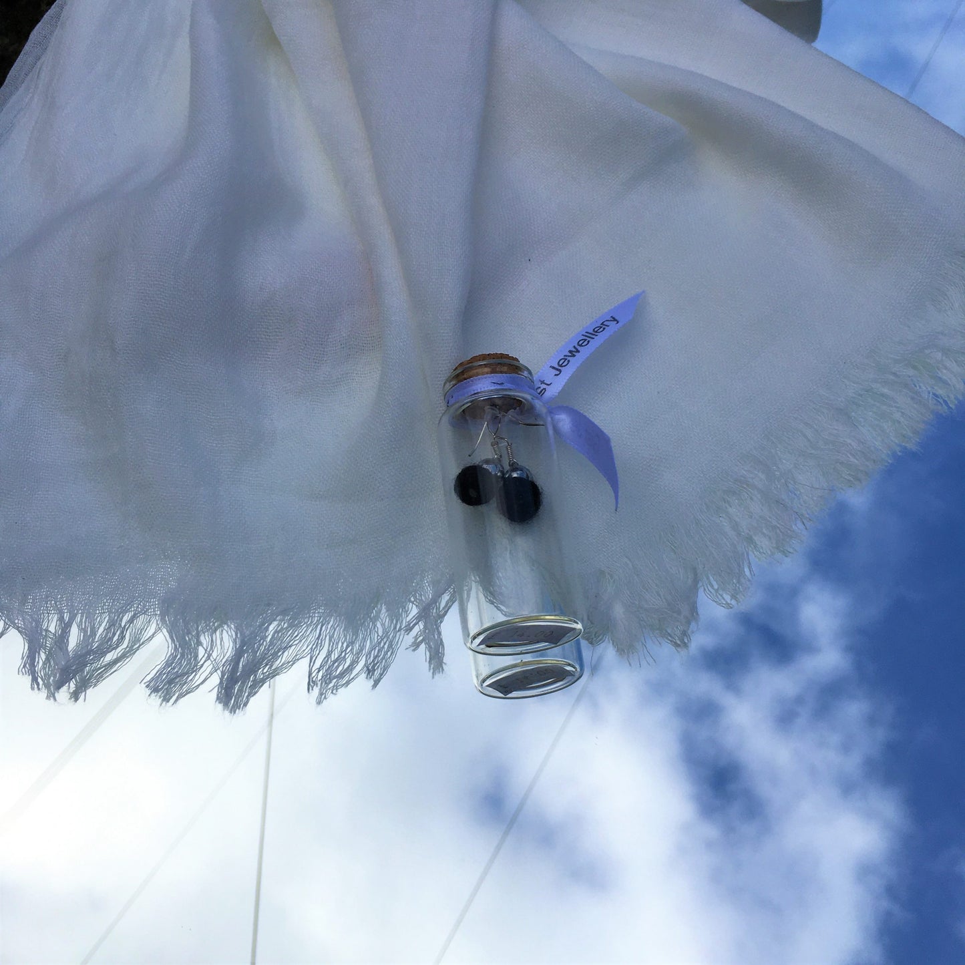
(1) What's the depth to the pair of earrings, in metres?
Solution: 0.281 meters
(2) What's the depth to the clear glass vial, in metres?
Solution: 0.281 meters
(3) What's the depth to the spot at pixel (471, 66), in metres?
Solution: 0.335 meters
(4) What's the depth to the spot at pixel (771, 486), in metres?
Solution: 0.295 meters
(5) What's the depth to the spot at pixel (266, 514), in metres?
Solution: 0.289 meters
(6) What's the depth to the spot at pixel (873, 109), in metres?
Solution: 0.344 meters
